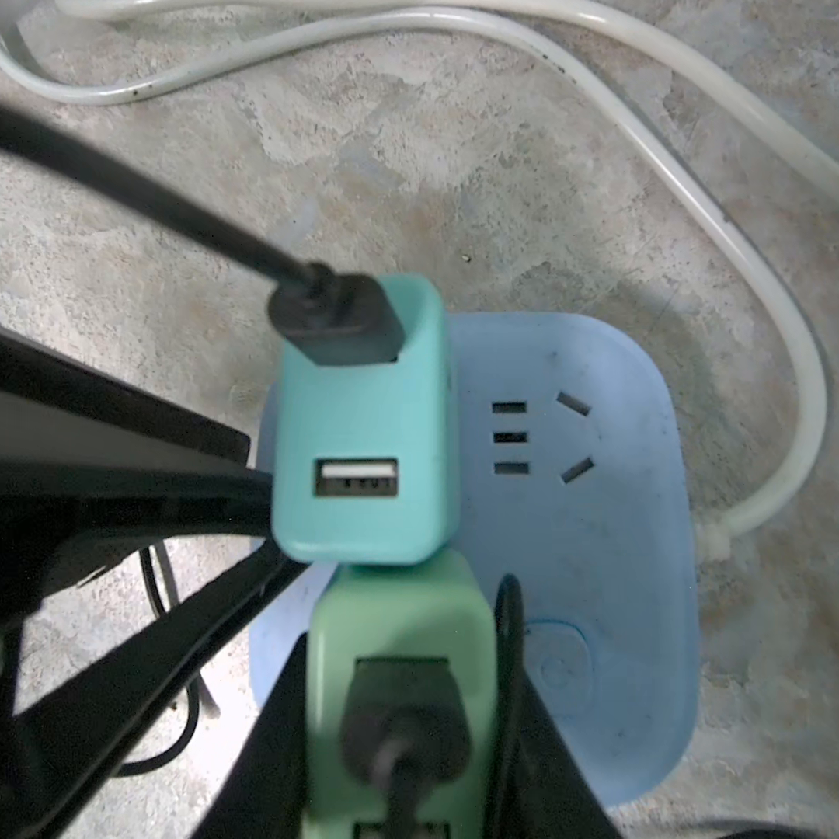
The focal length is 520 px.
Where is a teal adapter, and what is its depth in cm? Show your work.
Position in the image: (365, 433)
Endpoints: (277, 420), (455, 420)
Size in the image = 455 - 277 = 178 px
Real size: about 2.6 cm
Depth = focal length * real size / size in the image = 520 * 2.6 / 178 = 7.6 cm
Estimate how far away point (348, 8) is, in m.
0.179
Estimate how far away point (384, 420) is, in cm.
7.5
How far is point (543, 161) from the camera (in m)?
0.156
